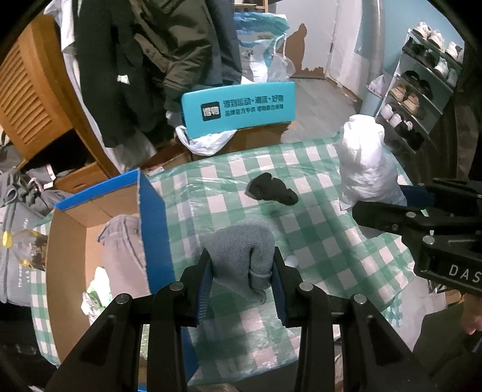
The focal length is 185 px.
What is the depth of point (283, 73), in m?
0.476
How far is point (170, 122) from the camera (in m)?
0.582
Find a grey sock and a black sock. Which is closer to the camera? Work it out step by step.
Grey sock: at (241, 251), depth ≈ 9.5 cm
Black sock: at (271, 190), depth ≈ 32.5 cm
Comparison: 9.5 < 32.5
Closer to the camera: grey sock
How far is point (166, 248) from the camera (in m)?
0.276
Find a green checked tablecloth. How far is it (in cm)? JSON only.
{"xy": [328, 241], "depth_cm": 31.3}
